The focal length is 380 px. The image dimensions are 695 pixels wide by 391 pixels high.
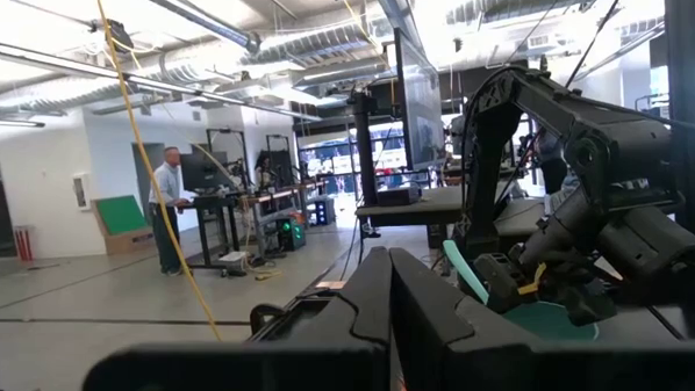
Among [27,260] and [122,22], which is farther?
[27,260]

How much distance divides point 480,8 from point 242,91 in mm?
3327

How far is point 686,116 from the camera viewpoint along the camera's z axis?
57.1 cm

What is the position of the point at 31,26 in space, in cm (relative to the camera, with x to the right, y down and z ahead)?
(-312.2, -167.8, 379.3)

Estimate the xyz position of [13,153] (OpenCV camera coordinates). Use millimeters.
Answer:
(-5164, -644, 5886)

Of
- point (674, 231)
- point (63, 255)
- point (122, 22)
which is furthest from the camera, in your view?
point (63, 255)

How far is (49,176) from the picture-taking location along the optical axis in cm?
590.7

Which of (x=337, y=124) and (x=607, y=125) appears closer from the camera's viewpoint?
(x=607, y=125)

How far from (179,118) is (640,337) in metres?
6.25

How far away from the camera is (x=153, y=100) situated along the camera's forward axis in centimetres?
561.1

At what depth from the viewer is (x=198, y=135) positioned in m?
5.89

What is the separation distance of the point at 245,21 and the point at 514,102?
14.448 ft

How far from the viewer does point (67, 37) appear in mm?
4067

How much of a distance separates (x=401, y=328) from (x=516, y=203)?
1.47m

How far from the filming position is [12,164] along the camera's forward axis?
590.3 cm

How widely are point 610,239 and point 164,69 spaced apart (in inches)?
205.38

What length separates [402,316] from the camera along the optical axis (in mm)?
83

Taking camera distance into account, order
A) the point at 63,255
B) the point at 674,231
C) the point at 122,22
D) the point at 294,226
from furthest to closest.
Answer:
the point at 63,255 > the point at 294,226 > the point at 122,22 > the point at 674,231

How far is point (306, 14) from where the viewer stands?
425.1cm

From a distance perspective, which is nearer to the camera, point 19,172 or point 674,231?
point 674,231

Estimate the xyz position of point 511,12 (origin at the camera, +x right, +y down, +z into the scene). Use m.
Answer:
(1.664, -1.857, 3.769)

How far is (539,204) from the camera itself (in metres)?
1.33

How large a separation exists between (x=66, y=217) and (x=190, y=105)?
104.63 inches
